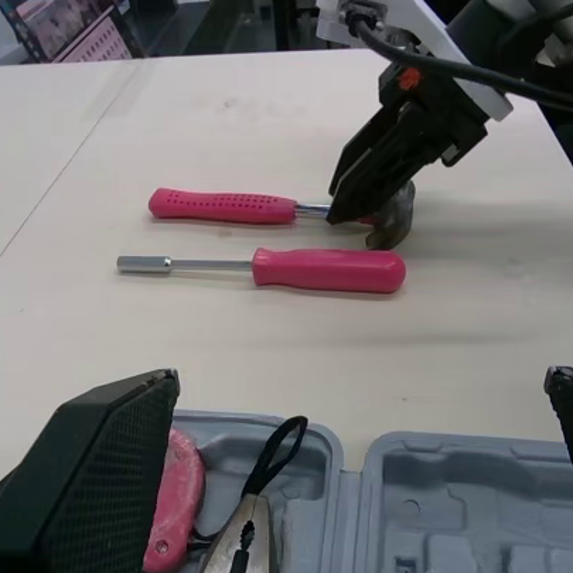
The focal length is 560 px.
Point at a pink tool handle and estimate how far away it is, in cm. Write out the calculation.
Position in the image: (311, 269)
Edges: (252, 268), (405, 272)
Size in the image = √((405 - 252)² + (272 - 268)²) = 153 px
Real size ≈ 8.4 cm
Depth = focal length · real size / size in the image = 560 · 8.4 / 153 = 30.7 cm
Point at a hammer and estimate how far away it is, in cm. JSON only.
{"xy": [170, 204], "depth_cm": 36.3}
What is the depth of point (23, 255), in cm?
36.0
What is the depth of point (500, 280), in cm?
30.2
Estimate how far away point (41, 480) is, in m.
0.06
